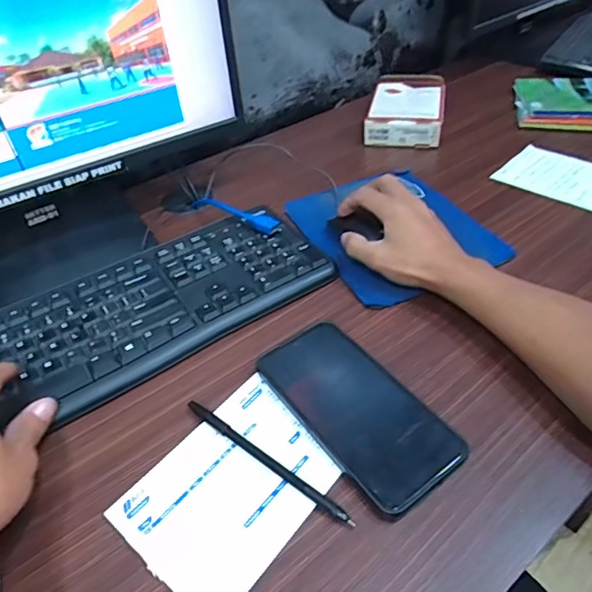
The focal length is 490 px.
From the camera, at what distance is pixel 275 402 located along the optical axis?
0.384m

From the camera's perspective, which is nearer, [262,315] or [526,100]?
[262,315]

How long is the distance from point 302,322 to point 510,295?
0.179 meters

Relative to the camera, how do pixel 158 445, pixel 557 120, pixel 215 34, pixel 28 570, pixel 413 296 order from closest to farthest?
pixel 28 570 → pixel 158 445 → pixel 413 296 → pixel 215 34 → pixel 557 120

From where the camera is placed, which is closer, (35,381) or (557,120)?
(35,381)

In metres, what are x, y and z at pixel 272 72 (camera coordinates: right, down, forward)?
(-0.036, -0.338, 0.739)

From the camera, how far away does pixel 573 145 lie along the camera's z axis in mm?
703

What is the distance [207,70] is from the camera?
53.5 centimetres

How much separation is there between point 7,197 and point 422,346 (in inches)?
16.76

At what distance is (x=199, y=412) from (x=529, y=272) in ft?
1.510

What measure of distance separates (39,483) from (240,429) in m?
0.145

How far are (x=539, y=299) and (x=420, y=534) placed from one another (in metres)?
0.196

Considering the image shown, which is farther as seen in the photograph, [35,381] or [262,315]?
[262,315]

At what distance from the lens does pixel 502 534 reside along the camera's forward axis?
0.306m

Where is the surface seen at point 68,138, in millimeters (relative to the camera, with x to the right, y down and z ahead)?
(-229, -158, 491)

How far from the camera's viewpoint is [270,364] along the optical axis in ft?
1.309

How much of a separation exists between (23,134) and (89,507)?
34.9 cm

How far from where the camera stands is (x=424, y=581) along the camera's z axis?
11.34 inches

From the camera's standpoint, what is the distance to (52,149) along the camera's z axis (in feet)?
1.600

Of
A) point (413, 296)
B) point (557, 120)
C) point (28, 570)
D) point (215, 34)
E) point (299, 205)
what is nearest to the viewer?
point (28, 570)

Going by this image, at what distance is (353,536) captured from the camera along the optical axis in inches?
12.10

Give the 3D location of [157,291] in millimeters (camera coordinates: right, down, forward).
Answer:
(-133, -5, 467)

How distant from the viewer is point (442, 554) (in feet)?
0.979
